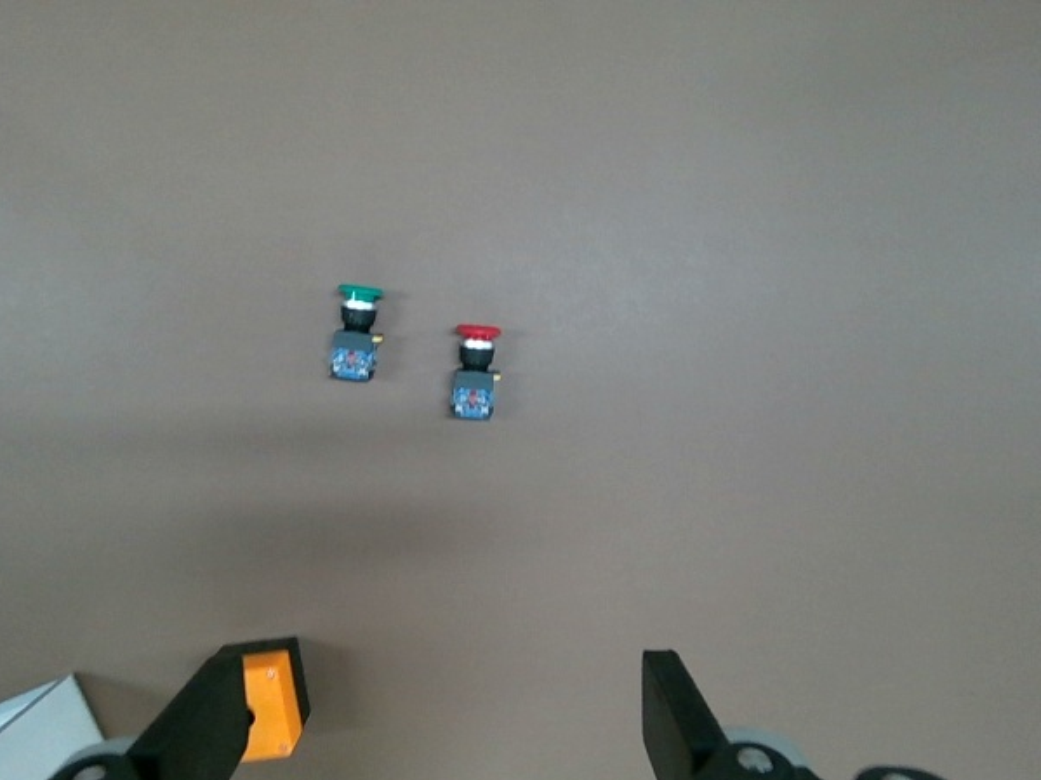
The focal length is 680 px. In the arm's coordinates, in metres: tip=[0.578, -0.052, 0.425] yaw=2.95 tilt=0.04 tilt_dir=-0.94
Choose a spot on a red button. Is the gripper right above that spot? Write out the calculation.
Red button: pixel (478, 370)
Where the gripper would land: (485, 442)
Offset right in the image ≈ -0.004 m
Offset up in the image ≈ 0.064 m
Image right, in the arm's axes = (cos(yaw), sin(yaw)) = (cos(2.95), sin(2.95)) = (-0.982, 0.190)
Image up, in the arm's axes = (-sin(yaw), cos(yaw)) = (-0.190, -0.982)
Move = offset right × image right + offset up × image up = -0.004 × (-0.982, 0.190) + 0.064 × (-0.190, -0.982) = (-0.008, -0.064) m
New position = tip + move = (0.578, -0.052) + (-0.008, -0.064) = (0.570, -0.116) m
Length of the move = √((-0.008)² + (-0.064)²) = 0.064 m
Lined up (within 0.02 m)? 0.064 ≥ 0.02, so no
